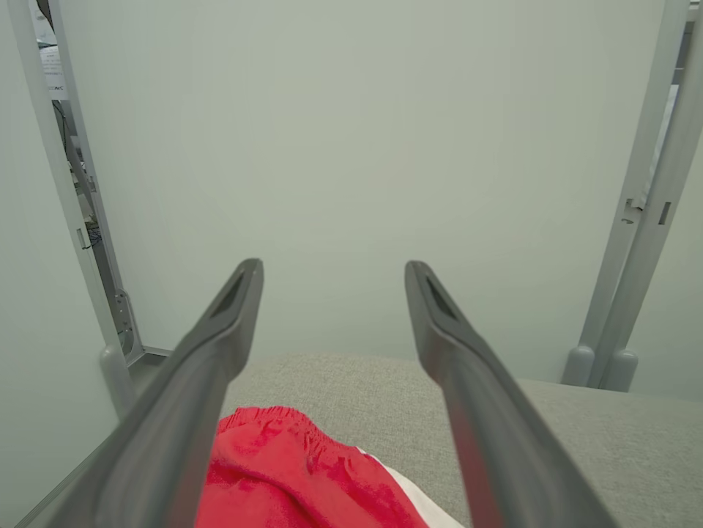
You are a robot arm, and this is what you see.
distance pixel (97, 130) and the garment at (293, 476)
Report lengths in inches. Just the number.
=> 31.7
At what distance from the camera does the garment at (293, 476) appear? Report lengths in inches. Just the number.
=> 7.5
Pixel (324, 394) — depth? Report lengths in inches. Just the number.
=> 14.2
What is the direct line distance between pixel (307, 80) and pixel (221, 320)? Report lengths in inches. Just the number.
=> 23.0
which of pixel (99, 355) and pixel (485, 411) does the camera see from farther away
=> pixel (99, 355)
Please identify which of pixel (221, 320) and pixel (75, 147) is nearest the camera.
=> pixel (221, 320)
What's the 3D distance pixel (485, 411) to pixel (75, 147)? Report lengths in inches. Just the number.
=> 35.4
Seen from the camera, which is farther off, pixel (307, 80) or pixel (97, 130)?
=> pixel (97, 130)
